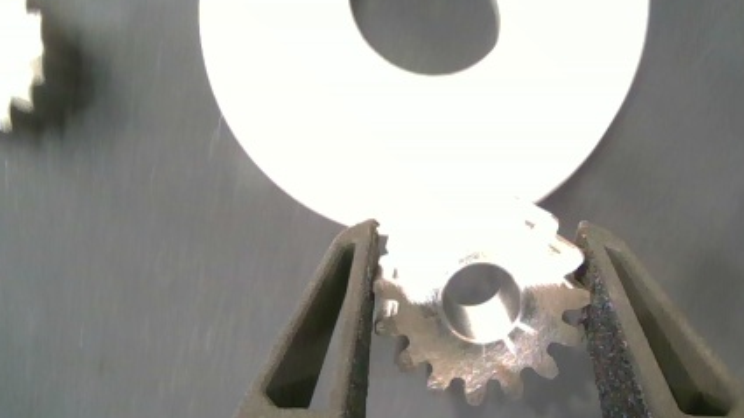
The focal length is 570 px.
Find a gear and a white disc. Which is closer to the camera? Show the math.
Gear: pixel (456, 308), depth ~ 11.5 cm
White disc: pixel (379, 139), depth ~ 18.0 cm
Comparison: 11.5 < 18.0
Closer: gear
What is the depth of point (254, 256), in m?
0.18
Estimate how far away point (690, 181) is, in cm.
19.3
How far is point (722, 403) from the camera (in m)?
0.08
